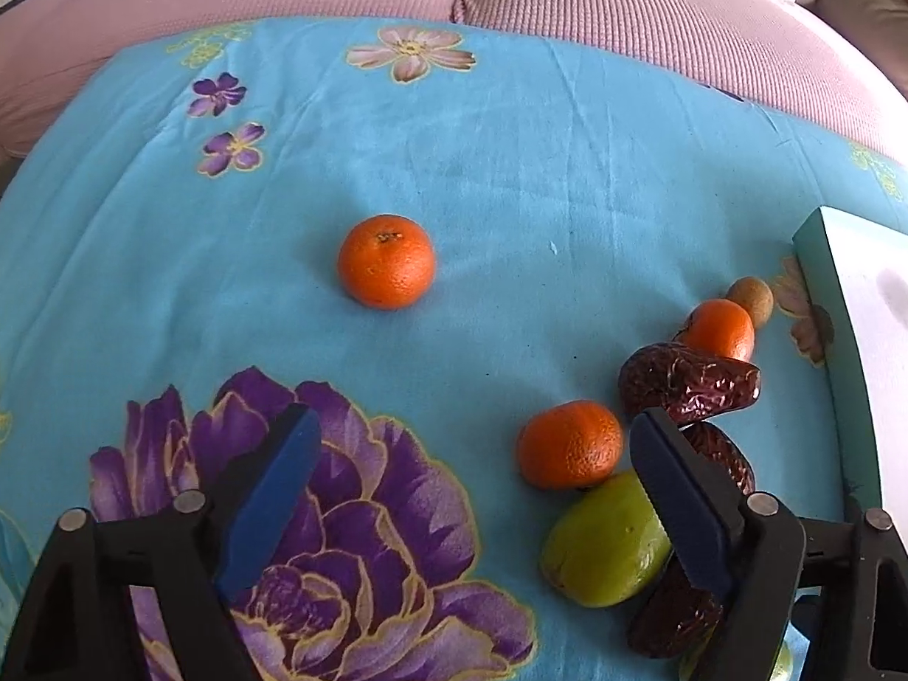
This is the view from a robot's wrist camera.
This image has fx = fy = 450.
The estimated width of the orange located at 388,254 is 3.8 cm.
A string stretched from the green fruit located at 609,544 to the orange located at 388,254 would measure 12.7 cm.
